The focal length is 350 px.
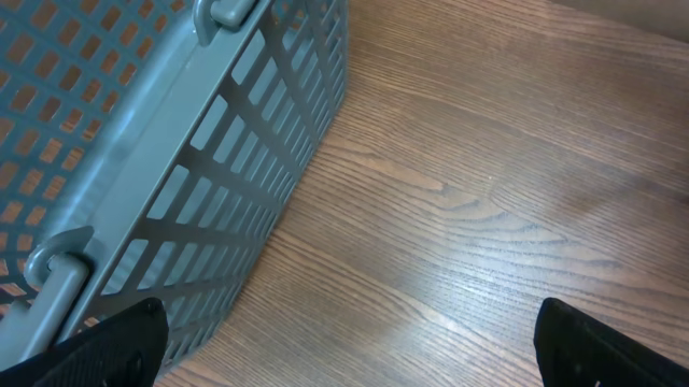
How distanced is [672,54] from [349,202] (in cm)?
38.8

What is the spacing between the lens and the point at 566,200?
0.36 meters

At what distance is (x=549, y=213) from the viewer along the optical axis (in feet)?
1.18

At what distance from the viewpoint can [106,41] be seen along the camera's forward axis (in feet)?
1.16

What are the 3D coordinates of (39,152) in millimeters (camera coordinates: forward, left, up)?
(340, 302, 42)

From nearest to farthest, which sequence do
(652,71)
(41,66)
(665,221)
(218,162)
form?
1. (218,162)
2. (41,66)
3. (665,221)
4. (652,71)

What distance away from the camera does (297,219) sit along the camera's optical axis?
387 mm

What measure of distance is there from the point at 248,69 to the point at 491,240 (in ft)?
0.96

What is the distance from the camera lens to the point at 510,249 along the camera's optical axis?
0.35m

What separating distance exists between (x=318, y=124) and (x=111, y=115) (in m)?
0.24

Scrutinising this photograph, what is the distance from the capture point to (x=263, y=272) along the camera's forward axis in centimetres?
38.0

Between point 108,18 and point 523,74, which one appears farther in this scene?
point 523,74

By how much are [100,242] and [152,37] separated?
36.4 centimetres

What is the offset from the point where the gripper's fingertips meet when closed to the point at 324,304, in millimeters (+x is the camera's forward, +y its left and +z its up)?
(270, 22, -81)

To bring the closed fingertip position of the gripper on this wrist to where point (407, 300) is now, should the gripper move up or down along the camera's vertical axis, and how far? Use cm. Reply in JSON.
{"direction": "down", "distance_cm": 7.4}

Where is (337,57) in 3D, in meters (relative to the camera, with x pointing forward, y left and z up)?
(0.293, 0.007, 0.116)

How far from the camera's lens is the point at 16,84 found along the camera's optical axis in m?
0.30

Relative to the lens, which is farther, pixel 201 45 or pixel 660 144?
pixel 660 144

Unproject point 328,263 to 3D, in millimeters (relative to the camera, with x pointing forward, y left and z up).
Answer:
(373, 18, -74)

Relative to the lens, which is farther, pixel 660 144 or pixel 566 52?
pixel 566 52

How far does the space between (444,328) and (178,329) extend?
243mm

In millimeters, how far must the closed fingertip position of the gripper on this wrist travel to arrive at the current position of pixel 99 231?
90

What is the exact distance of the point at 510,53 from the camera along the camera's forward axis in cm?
40.0

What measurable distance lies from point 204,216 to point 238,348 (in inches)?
8.99

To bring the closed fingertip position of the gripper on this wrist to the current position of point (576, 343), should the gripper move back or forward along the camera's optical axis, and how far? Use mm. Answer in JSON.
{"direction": "back", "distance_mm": 20}

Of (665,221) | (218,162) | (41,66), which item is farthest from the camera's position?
(665,221)

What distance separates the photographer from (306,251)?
379 mm
